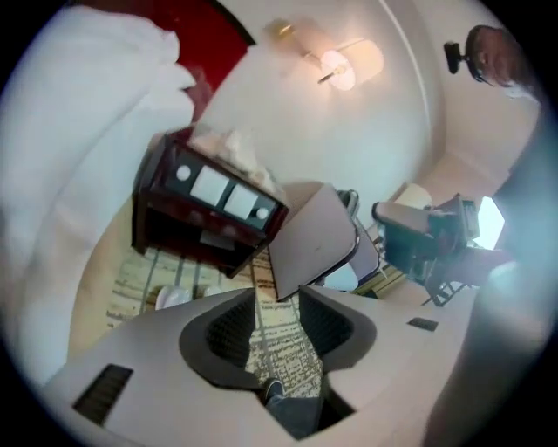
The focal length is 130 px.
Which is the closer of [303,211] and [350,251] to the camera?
[350,251]

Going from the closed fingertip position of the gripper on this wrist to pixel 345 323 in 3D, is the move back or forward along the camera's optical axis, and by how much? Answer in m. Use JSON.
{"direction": "back", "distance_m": 0.053}

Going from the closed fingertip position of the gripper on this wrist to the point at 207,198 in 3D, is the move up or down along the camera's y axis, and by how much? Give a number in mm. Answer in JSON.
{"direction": "up", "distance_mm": 123}

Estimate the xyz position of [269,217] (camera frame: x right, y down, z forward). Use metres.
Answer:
(-0.020, -0.012, 0.529)

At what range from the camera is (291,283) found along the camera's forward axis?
770 millimetres

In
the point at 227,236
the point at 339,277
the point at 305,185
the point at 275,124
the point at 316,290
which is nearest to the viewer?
the point at 316,290

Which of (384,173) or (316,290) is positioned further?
(384,173)

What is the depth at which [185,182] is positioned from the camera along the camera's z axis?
1.131ft

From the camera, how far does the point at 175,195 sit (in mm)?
343

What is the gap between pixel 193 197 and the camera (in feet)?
1.220

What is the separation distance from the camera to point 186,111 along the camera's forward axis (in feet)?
1.312

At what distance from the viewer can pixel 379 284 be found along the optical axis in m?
1.547

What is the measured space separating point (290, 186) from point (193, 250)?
79.2 centimetres

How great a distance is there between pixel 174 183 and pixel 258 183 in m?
0.286

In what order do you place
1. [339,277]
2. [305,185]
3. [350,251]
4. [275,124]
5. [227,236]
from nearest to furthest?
[227,236] < [350,251] < [275,124] < [339,277] < [305,185]

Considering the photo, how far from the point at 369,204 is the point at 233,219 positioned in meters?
1.625

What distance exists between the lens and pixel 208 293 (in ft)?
1.789

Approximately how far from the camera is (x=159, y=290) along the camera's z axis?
1.345 ft

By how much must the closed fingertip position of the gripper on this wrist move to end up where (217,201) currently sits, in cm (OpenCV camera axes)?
(-19.3, -11.7, 29.7)

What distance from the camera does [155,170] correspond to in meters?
0.288

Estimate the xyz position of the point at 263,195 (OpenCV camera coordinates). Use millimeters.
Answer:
(-41, -96, 485)

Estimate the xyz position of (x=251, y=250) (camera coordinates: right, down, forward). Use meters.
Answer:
(-0.106, 0.135, 0.593)

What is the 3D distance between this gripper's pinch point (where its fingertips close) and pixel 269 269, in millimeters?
912

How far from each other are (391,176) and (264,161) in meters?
1.459

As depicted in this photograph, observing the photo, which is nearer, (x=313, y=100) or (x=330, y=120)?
(x=313, y=100)

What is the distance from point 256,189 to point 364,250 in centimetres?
111.7

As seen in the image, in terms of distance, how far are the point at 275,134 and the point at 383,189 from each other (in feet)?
4.598
